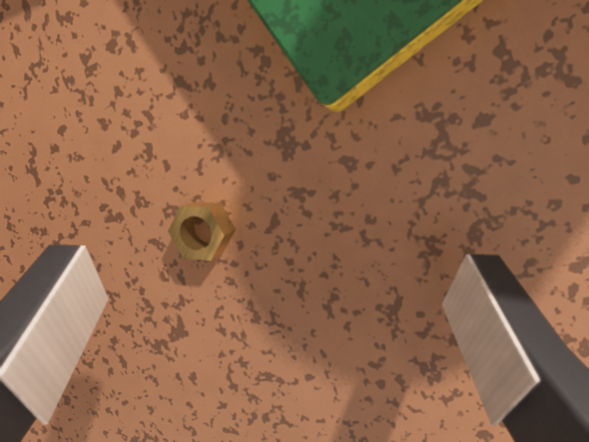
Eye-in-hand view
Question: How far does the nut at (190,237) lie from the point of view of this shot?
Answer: Approximately 0.134 meters

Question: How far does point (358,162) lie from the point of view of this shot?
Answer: Approximately 0.118 meters

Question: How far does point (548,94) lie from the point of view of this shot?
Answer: Approximately 0.101 meters

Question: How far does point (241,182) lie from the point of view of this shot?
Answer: Approximately 0.130 meters

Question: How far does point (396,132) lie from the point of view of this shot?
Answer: Approximately 0.113 meters

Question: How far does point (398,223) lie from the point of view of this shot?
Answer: Approximately 0.118 meters

